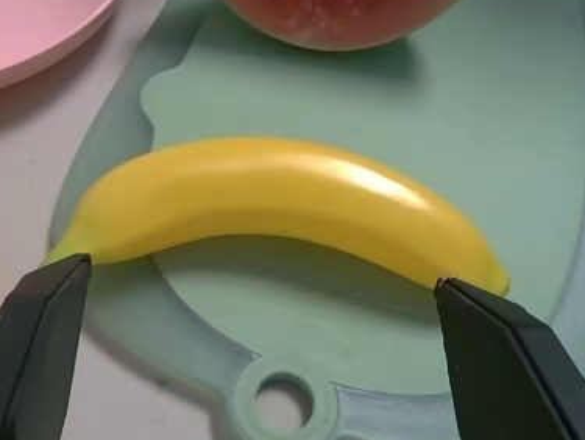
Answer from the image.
distance from camera to the spot at pixel (467, 63) (inches)? Reply in plain English. Roughly 12.4 inches.
Between the banana @ (284, 198) and the spot at pixel (529, 164), what's closest to the camera? Reply in plain English. Should be the banana @ (284, 198).
Say which is nearer to the lens: the spot at pixel (343, 180) or the spot at pixel (409, 120). Reply in plain English. the spot at pixel (343, 180)
Camera-to-spot at pixel (524, 212) range (inches)? Reply in plain English. 10.6 inches from the camera.
Quick check: how far is the banana @ (284, 198) from the spot at pixel (343, 180) (inches)? Reply in plain English. About 0.9 inches apart.
